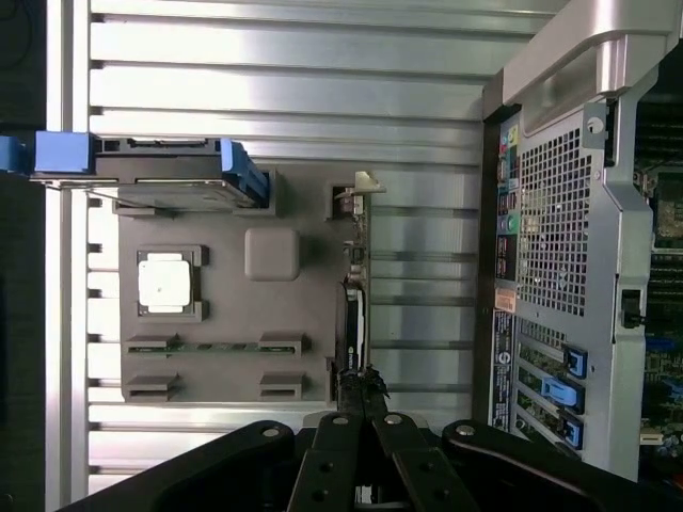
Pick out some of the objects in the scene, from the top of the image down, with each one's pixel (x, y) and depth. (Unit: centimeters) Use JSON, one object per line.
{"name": "silver computer case", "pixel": [567, 229], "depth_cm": 25.7}
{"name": "green RAM module", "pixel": [177, 349], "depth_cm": 34.5}

